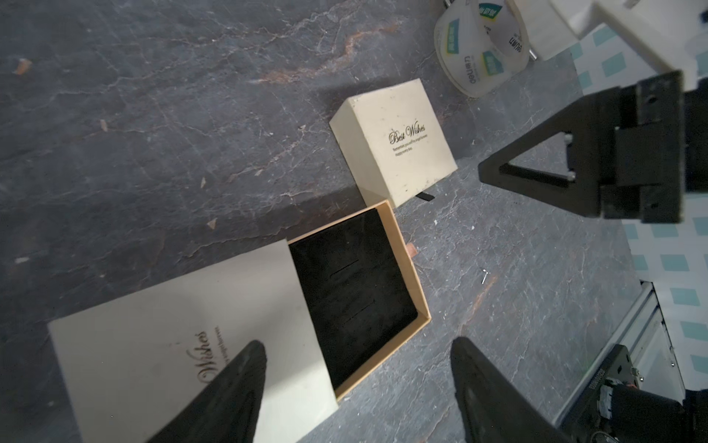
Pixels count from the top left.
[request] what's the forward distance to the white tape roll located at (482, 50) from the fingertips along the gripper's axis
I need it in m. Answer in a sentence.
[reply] The white tape roll located at (482, 50) lies ahead of the gripper tips, along the gripper axis, by 0.233m.
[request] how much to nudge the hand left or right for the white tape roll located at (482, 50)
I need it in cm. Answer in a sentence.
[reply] For the fingers to line up with the white tape roll located at (482, 50), the hand should shift 12.8cm right.
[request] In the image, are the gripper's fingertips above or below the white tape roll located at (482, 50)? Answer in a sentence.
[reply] In the image, the gripper's fingertips are below the white tape roll located at (482, 50).
